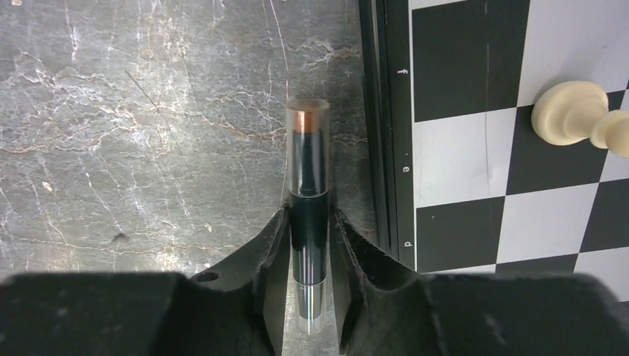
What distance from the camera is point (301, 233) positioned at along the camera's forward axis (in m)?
0.135

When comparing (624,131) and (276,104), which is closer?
(624,131)

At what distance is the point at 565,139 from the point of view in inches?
4.06

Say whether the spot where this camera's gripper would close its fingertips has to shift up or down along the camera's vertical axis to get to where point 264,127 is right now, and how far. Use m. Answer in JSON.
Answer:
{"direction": "up", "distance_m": 0.038}

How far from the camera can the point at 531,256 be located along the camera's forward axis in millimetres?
139

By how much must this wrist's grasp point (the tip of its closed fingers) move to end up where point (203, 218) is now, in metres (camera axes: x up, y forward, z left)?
(-0.002, 0.003, 0.050)

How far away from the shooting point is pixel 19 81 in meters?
0.122

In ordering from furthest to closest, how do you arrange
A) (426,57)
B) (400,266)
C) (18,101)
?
(18,101) → (426,57) → (400,266)

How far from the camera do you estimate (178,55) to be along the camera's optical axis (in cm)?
11.9

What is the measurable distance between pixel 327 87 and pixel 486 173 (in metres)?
0.069

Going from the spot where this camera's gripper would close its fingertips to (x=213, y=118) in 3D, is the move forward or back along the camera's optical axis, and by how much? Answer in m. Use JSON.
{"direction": "back", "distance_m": 0.019}

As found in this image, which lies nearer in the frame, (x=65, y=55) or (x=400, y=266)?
(x=400, y=266)

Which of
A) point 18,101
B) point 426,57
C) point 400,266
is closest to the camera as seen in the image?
point 400,266

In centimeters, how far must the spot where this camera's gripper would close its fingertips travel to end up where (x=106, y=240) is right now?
10.2

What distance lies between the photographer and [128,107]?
12.7 centimetres

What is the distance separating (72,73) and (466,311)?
0.150m

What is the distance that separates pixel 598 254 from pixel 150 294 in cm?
17.9

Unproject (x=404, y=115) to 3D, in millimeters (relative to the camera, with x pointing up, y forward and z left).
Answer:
(22, 112, -32)

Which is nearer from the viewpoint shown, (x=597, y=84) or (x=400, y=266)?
(x=400, y=266)

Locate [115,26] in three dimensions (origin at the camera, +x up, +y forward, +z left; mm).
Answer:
(55, 114, 71)

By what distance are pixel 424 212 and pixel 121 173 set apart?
13.1 cm

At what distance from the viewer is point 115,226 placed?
0.154 meters

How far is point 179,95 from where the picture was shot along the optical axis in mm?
126

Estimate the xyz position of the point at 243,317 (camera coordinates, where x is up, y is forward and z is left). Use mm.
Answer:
(-22, 51, 11)

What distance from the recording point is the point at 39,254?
160 mm

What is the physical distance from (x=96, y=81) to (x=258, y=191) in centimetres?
7.7
